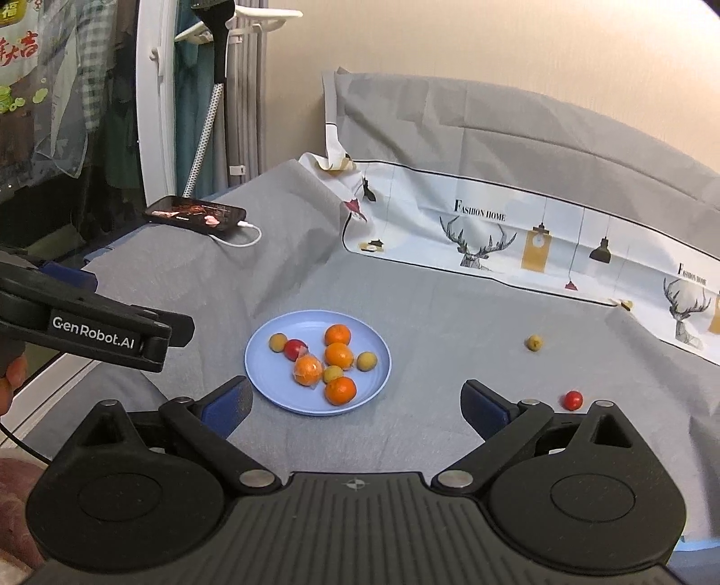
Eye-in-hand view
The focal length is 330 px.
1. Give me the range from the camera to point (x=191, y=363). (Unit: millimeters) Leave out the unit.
365
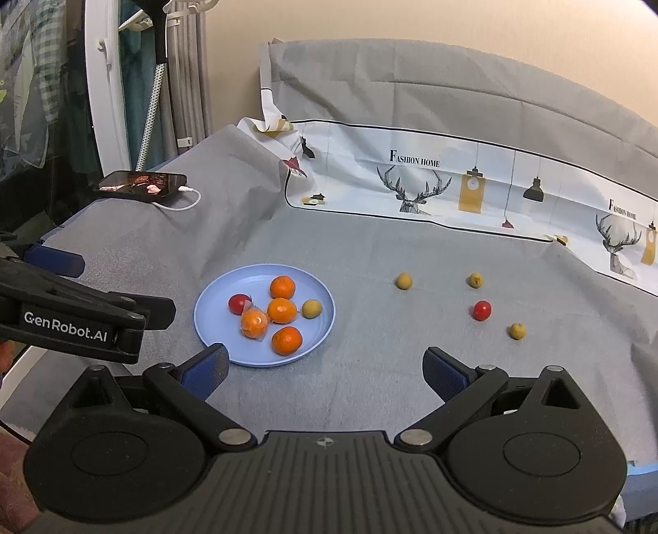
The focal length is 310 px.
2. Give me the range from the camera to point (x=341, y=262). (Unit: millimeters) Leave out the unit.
562
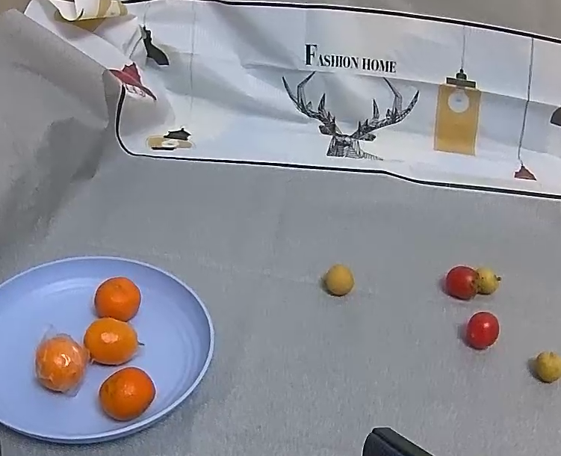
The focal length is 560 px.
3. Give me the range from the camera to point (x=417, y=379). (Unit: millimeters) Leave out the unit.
435
